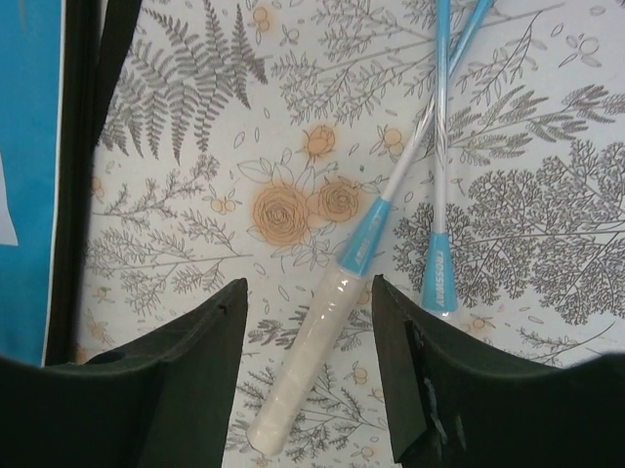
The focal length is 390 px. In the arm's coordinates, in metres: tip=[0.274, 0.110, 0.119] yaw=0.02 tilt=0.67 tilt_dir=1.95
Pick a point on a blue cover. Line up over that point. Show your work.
Blue cover: pixel (31, 21)
Where the gripper would land: (352, 233)
Gap right in the image ≈ -0.222 m
Gap up in the image ≈ 0.135 m
Image right, in the arm's axes = (cos(yaw), sin(yaw)) = (cos(0.02), sin(0.02)) = (1.000, 0.020)
Image up, in the arm's axes = (-sin(yaw), cos(yaw)) = (-0.020, 1.000)
Move = gap right × image right + gap up × image up = -0.222 × (1.000, 0.020) + 0.135 × (-0.020, 1.000) = (-0.225, 0.131) m
Goal = tip + move = (0.274, 0.110) + (-0.225, 0.131) = (0.049, 0.241) m
Length of the move = √((-0.225)² + 0.131²) = 0.260 m
Lined up to begin with (within 0.02 m)? 0.260 ≥ 0.02, so no
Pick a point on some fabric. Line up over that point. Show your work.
Fabric: pixel (259, 124)
Where the gripper would land: (352, 233)
Gap right in the image ≈ -0.065 m
Gap up in the image ≈ 0.066 m
Image right, in the arm's axes = (cos(yaw), sin(yaw)) = (cos(0.02), sin(0.02)) = (1.000, 0.020)
Image up, in the arm's axes = (-sin(yaw), cos(yaw)) = (-0.020, 1.000)
Move = gap right × image right + gap up × image up = -0.065 × (1.000, 0.020) + 0.066 × (-0.020, 1.000) = (-0.066, 0.065) m
Goal = tip + move = (0.274, 0.110) + (-0.066, 0.065) = (0.208, 0.175) m
Length of the move = √((-0.066)² + 0.065²) = 0.093 m
Lined up to begin with (within 0.02 m)? 0.093 ≥ 0.02, so no
